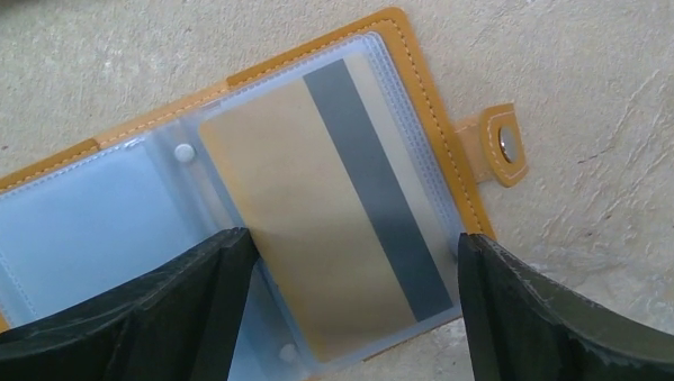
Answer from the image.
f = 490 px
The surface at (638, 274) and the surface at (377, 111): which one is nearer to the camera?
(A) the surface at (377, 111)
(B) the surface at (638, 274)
(A)
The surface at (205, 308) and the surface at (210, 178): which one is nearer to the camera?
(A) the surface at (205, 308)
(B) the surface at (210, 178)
(A)
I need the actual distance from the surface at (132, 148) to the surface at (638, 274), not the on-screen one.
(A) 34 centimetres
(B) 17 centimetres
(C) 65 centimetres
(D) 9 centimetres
(B)
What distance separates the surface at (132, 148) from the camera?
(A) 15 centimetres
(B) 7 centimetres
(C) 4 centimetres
(A)
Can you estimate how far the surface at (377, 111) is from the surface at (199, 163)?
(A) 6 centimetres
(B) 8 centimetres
(A)
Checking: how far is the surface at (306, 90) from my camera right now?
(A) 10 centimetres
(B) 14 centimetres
(B)
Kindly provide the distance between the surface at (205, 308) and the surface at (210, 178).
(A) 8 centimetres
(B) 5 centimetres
(B)
